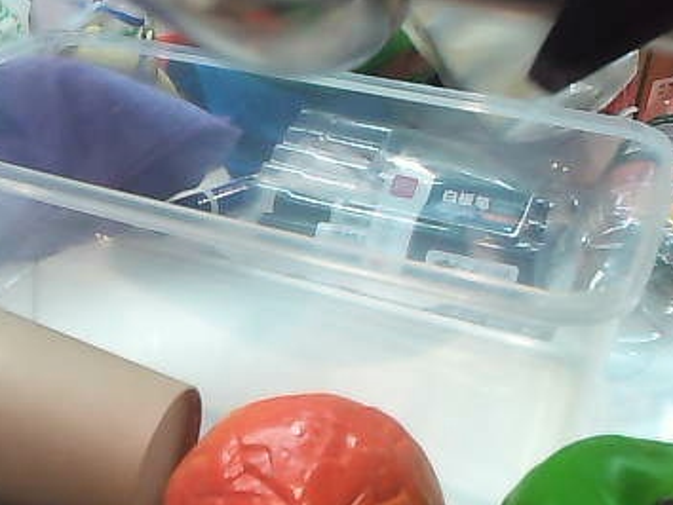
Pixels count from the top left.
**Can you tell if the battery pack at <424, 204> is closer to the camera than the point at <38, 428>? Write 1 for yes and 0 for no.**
0

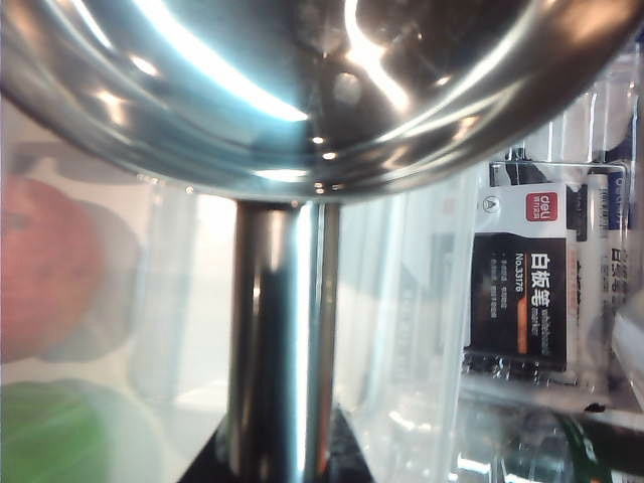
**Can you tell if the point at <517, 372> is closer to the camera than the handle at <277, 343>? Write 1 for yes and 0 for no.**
0

